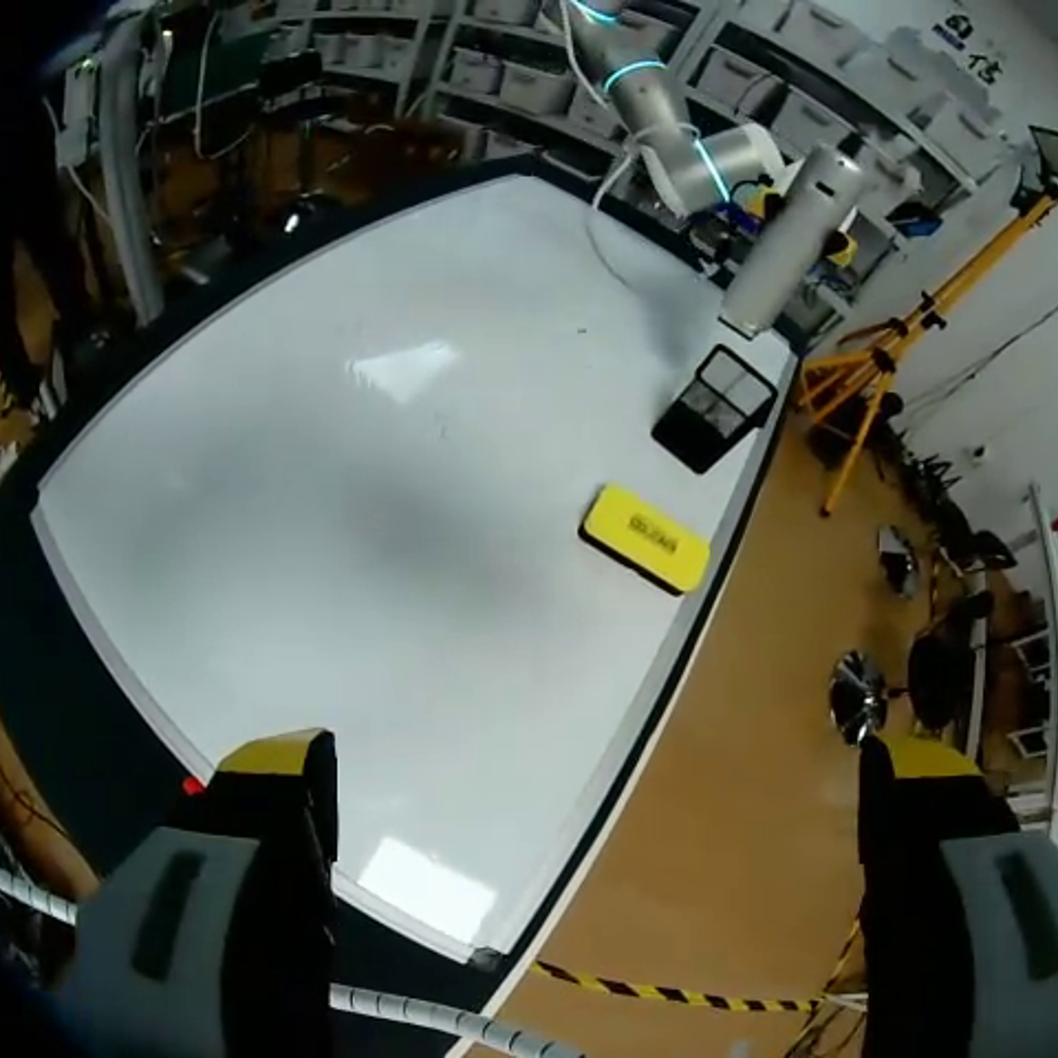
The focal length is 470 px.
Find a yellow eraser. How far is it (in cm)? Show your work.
Position in the image: (622, 527)
Opposite edges: (593, 507), (702, 575)
Span in pixels = √((702 - 593)² + (575 - 507)²) = 128 px
Real span ≈ 10.9 cm
Depth = focal length · real span / span in pixels = 470 · 10.9 / 128 = 40.0 cm
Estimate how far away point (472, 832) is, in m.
0.266
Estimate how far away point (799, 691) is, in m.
1.386
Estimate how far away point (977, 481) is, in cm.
221.1
